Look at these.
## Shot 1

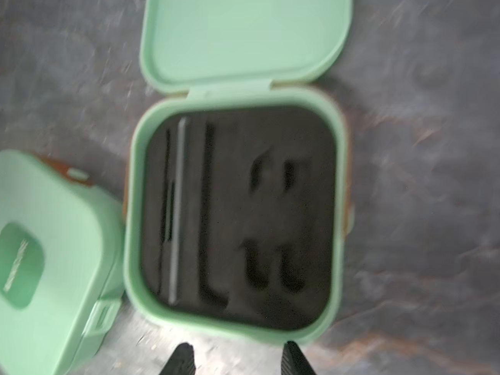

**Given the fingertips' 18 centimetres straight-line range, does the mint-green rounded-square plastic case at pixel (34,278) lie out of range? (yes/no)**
No

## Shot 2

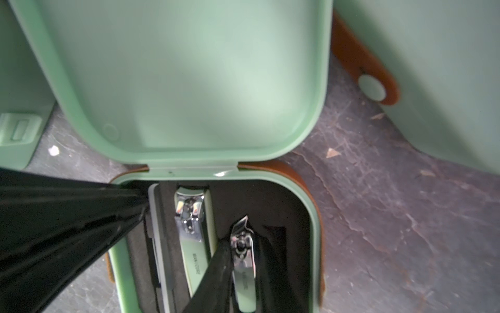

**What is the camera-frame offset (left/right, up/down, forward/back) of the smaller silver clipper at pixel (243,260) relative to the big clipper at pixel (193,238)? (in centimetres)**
2.5 to the right; 1.0 down; 0.1 forward

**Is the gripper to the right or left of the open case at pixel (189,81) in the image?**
right

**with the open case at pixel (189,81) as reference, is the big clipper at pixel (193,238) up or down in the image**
down

